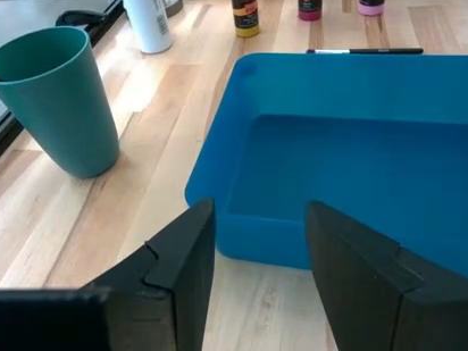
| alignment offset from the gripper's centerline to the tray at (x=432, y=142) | right: 17.4 cm, down: 5.1 cm |
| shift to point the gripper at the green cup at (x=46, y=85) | left: 14.7 cm, up: 0.6 cm |
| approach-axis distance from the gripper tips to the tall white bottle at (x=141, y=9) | 40.0 cm |
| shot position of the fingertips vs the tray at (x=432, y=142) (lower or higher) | lower |
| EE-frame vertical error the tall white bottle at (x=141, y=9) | up: 6.3 cm |
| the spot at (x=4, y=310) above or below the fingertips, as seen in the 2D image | below |
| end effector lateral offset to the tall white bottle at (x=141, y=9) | left: 12.0 cm |
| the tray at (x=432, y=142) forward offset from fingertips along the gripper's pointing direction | 21.5 cm |
